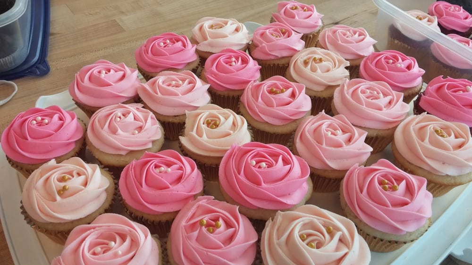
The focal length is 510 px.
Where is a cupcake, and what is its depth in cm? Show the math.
Position in the image: (313, 236)
Edge pixels: (262, 235), (366, 243)
Span in pixels = sqrt((366 - 262)^2 + (243 - 235)^2) = 104 px
Physical span ≈ 7.0 cm
Depth = focal length * physical span / span in pixels = 510 * 7.0 / 104 = 34.3 cm
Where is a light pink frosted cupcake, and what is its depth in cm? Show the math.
Position in the image: (329, 149)
Edge pixels: (318, 114), (339, 188)
Span in pixels = sqrt((339 - 318)^2 + (188 - 114)^2) = 77 px
Physical span ≈ 6.2 cm
Depth = focal length * physical span / span in pixels = 510 * 6.2 / 77 = 41.1 cm
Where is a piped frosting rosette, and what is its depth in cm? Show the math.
Position in the image: (105, 84)
Edge pixels: (69, 88), (139, 80)
Span in pixels = sqrt((139 - 69)^2 + (88 - 80)^2) = 70 px
Physical span ≈ 6.5 cm
Depth = focal length * physical span / span in pixels = 510 * 6.5 / 70 = 47.4 cm
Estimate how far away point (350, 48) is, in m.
0.516
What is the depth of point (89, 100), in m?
0.453
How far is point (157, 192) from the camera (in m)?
0.370
